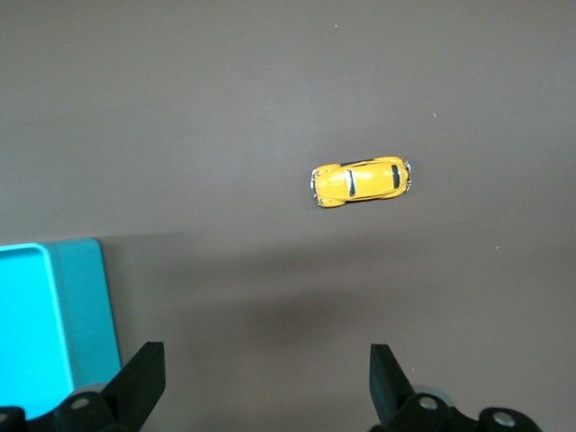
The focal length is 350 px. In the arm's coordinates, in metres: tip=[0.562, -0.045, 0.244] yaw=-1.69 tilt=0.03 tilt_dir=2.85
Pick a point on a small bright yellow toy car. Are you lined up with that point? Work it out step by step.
Small bright yellow toy car: pixel (381, 177)
Going straight down, the gripper lands at: (283, 247)
Offset right in the picture ≈ 0.108 m
Offset up in the picture ≈ 0.080 m
Picture right, in the arm's axes = (cos(yaw), sin(yaw)) = (cos(-1.69), sin(-1.69)) = (-0.119, -0.993)
Picture up, in the arm's axes = (-sin(yaw), cos(yaw)) = (0.993, -0.119)
Move = offset right × picture right + offset up × picture up = 0.108 × (-0.119, -0.993) + 0.080 × (0.993, -0.119) = (0.067, -0.117) m
Target = tip + move = (0.562, -0.045) + (0.067, -0.117) = (0.629, -0.162) m
Distance to move = √(0.067² + (-0.117)²) = 0.135 m
Lined up (within 0.02 m)? 0.135 ≥ 0.02, so no
